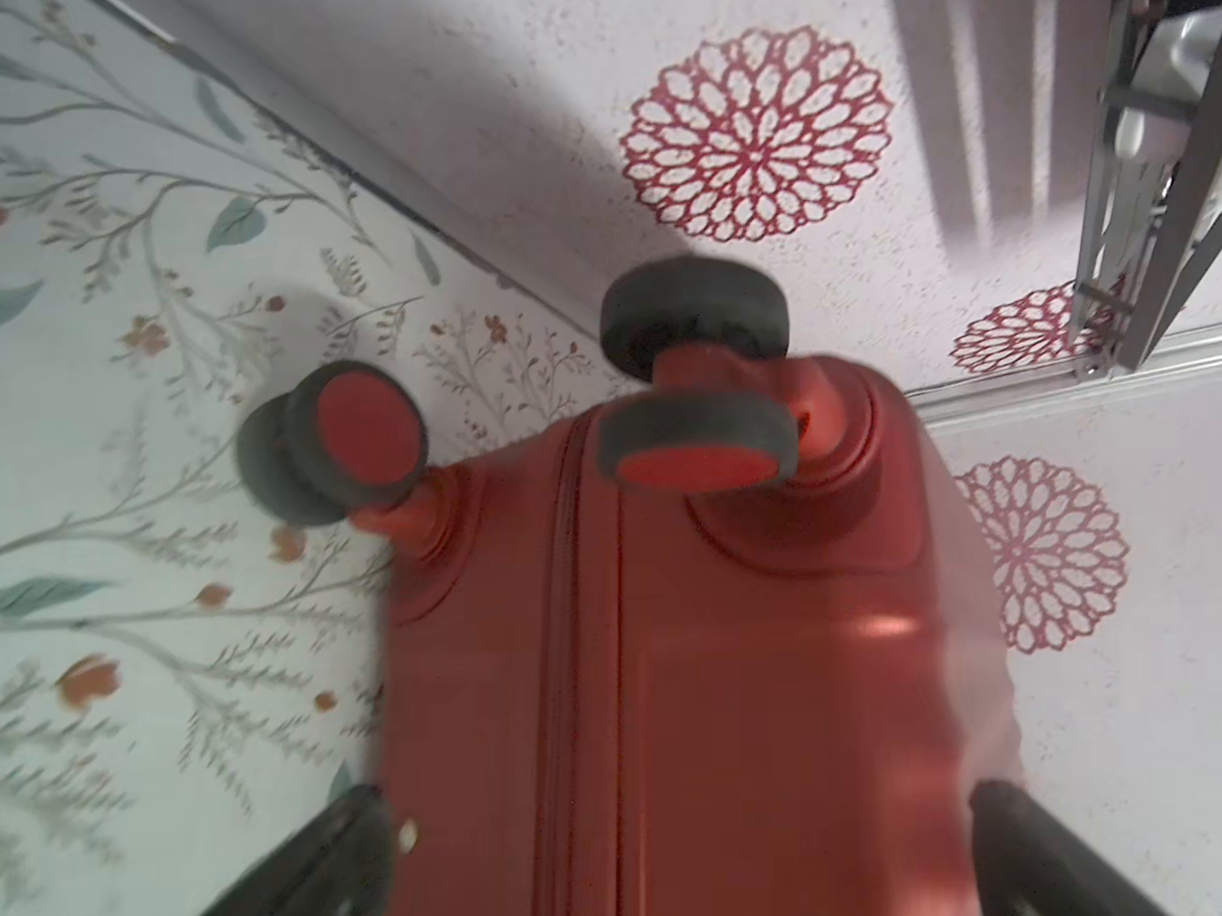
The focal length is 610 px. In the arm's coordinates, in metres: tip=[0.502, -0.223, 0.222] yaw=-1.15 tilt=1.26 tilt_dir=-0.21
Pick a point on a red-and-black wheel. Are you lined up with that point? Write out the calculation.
Red-and-black wheel: at (335, 444)
Where the gripper would land, going straight down: (109, 781)
Offset right in the image ≈ 0.016 m
Offset up in the image ≈ 0.102 m
Image right, in the arm's axes = (cos(yaw), sin(yaw)) = (cos(-1.15), sin(-1.15)) = (0.408, -0.913)
Image up, in the arm's axes = (-sin(yaw), cos(yaw)) = (0.913, 0.408)
Move = offset right · image right + offset up · image up = 0.016 · (0.408, -0.913) + 0.102 · (0.913, 0.408) = (0.100, 0.027) m
New position = tip + move = (0.502, -0.223) + (0.100, 0.027) = (0.602, -0.196) m
Distance to move = √(0.100² + 0.027²) = 0.104 m
Lined up (within 0.02 m)? 0.104 ≥ 0.02, so no
